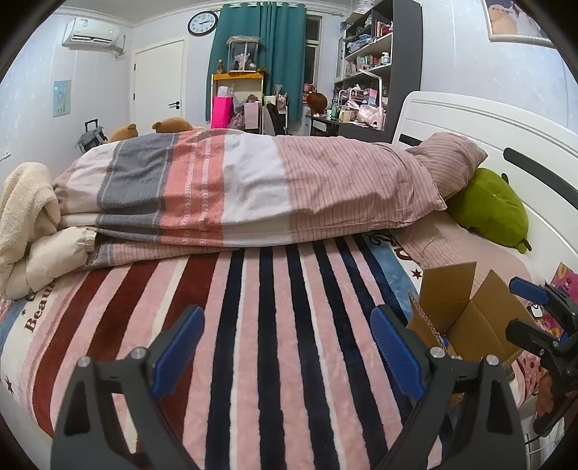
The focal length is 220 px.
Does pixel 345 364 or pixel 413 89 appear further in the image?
pixel 413 89

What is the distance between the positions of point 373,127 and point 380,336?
159.1 centimetres

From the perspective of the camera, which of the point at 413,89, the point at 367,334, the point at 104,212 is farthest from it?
the point at 413,89

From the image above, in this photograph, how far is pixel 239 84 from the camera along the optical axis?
83.73 inches

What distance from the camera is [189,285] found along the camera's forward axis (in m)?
0.431

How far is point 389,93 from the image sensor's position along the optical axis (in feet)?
3.672

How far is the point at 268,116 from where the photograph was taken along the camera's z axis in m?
1.709

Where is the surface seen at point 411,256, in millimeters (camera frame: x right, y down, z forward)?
(346, 32, 552)

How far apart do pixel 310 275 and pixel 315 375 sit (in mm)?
239

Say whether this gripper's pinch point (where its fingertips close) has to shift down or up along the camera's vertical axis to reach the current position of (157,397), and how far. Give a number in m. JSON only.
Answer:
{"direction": "down", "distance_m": 0.022}

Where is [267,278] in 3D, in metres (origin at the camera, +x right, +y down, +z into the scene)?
(-0.044, 0.073, 0.479)

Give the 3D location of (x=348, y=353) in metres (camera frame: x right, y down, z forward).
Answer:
(0.102, 0.182, 0.332)

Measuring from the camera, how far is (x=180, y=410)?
0.219 m

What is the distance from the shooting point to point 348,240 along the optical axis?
62.6 cm

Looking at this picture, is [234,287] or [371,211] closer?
[234,287]

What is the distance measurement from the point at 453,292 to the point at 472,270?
0.054m

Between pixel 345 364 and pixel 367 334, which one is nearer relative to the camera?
pixel 345 364

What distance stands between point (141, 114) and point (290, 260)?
3.272 meters

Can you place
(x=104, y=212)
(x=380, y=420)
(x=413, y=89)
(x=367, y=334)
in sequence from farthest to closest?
(x=413, y=89), (x=104, y=212), (x=367, y=334), (x=380, y=420)

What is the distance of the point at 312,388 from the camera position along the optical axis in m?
0.280

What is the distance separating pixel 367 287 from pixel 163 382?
1.532ft

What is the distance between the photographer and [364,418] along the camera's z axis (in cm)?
23.2

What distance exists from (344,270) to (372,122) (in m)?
1.332

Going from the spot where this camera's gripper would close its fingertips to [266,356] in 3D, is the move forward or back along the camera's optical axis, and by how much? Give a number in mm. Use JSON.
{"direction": "forward", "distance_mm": 191}

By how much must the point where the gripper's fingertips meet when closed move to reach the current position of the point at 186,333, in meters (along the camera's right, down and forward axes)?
(-0.052, 0.011, -0.031)

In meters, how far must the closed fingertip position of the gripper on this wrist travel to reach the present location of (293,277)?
0.357

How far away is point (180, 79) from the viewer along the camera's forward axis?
205.7 centimetres
